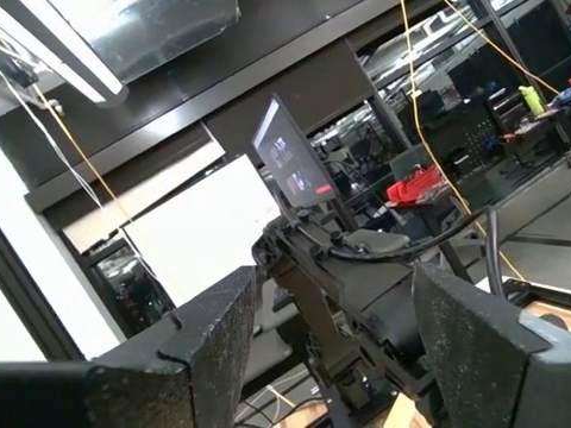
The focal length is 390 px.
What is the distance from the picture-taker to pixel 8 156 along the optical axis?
11.622ft

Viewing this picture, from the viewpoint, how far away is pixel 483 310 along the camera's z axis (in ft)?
0.242

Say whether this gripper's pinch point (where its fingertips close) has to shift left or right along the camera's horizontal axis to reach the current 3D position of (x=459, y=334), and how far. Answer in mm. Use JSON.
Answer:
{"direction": "right", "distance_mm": 21}

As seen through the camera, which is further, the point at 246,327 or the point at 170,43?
the point at 170,43

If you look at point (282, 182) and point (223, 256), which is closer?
point (282, 182)

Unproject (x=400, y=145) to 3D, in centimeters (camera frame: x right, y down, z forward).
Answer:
(108.4, -64.4, 357.7)

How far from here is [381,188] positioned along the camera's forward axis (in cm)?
359.3

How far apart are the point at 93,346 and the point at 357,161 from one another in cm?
283.3

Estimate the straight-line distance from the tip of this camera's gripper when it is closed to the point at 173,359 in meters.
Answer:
0.060

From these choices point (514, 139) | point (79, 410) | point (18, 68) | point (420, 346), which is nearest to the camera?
point (79, 410)

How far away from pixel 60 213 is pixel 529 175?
180.31 inches

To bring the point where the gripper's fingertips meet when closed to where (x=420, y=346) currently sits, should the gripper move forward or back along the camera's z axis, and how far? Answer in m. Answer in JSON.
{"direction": "forward", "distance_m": 0.146}

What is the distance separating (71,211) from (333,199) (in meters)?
3.264

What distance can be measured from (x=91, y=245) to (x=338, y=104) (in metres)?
2.658

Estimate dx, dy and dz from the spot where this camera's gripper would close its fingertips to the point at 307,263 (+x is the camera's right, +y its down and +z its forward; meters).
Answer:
(0.007, 0.031, 0.272)

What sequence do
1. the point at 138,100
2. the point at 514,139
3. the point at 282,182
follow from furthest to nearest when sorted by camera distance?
the point at 138,100, the point at 514,139, the point at 282,182

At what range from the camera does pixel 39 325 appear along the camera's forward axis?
60.0 cm

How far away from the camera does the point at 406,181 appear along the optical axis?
2.927 metres

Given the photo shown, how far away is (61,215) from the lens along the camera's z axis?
359.6 cm

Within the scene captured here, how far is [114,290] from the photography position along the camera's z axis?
11.761ft

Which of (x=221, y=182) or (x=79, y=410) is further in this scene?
(x=221, y=182)

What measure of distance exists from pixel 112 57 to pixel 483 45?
342.2 centimetres

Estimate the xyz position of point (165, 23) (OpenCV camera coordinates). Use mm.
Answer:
(-924, -1481, 2998)

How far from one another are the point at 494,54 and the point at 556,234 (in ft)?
6.533

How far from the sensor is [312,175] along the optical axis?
3.708 ft

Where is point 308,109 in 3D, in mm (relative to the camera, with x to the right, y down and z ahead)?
(222, -973, 3589)

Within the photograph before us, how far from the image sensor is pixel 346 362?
0.616 meters
